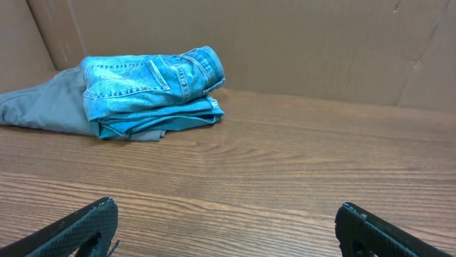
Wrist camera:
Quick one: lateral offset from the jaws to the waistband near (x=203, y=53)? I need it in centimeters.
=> 4.8 to the left
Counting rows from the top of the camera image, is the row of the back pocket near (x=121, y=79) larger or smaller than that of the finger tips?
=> smaller
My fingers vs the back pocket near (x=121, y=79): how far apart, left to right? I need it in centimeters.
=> 18.9 to the left
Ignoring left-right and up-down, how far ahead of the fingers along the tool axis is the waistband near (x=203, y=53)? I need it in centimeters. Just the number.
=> 37.6
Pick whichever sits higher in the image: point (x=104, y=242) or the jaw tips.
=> the jaw tips
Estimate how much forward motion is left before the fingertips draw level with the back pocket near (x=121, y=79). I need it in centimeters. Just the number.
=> 33.0
